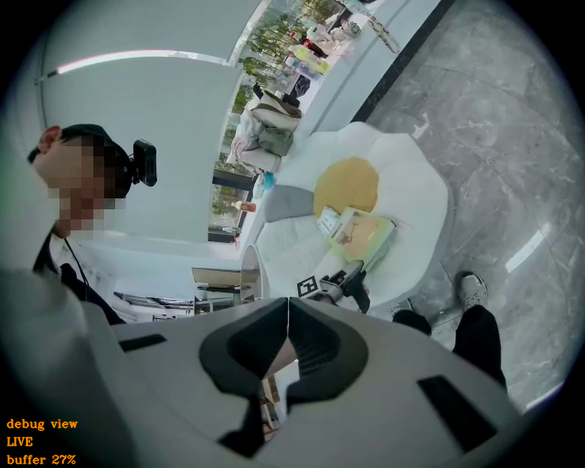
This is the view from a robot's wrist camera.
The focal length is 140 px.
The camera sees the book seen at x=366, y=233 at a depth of 39.5 cm.
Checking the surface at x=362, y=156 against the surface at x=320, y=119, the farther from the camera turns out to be the surface at x=320, y=119.
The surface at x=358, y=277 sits 32.6 cm from the camera.
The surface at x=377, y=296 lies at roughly 32.7 cm from the camera.
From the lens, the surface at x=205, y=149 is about 79.7 cm away.
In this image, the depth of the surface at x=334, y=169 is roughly 62.3 cm.
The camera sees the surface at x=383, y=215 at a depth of 38.6 cm.
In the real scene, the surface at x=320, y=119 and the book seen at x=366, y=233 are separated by 70.6 cm, point to point.
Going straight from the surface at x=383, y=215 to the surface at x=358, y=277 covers 21.6 cm.
